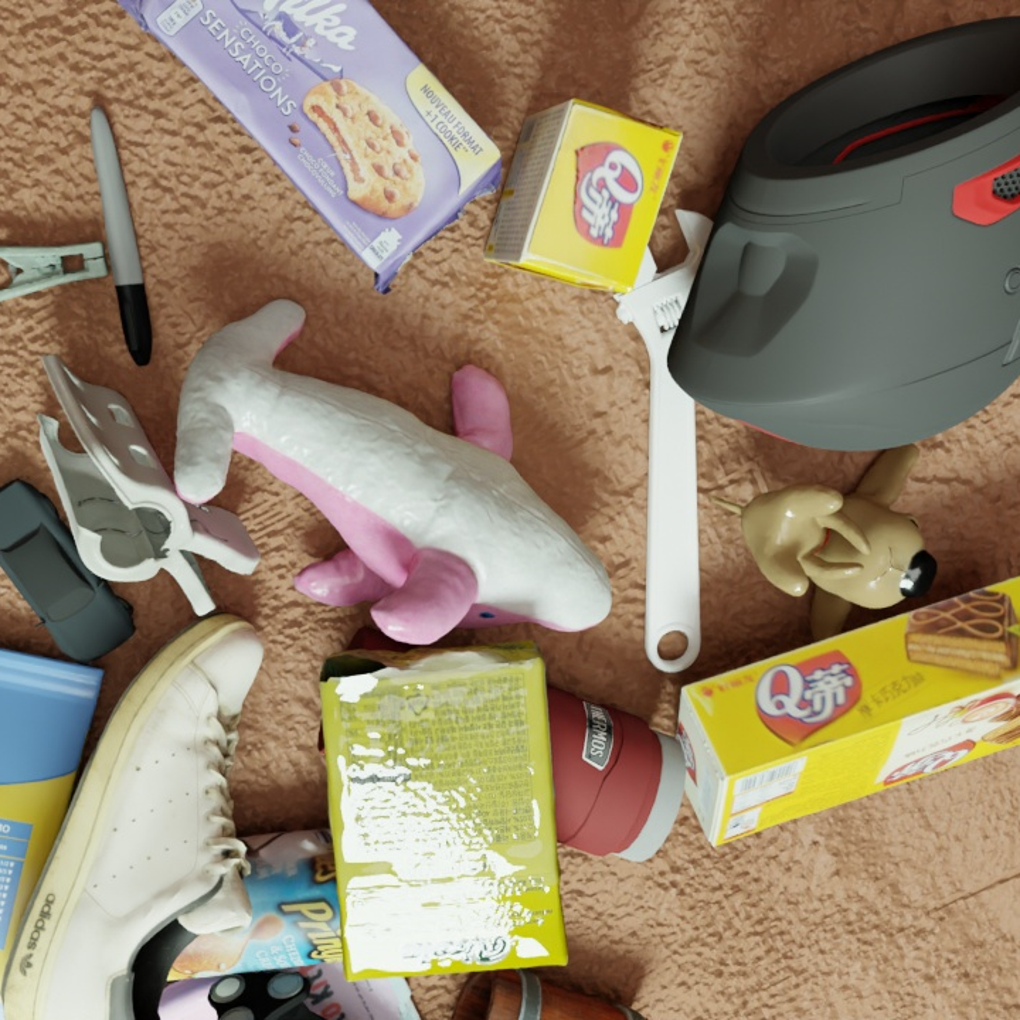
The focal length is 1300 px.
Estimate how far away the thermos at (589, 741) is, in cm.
75.7
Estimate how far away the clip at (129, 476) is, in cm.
68.7
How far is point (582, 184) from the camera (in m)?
0.647
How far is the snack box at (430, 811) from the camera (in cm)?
68.9
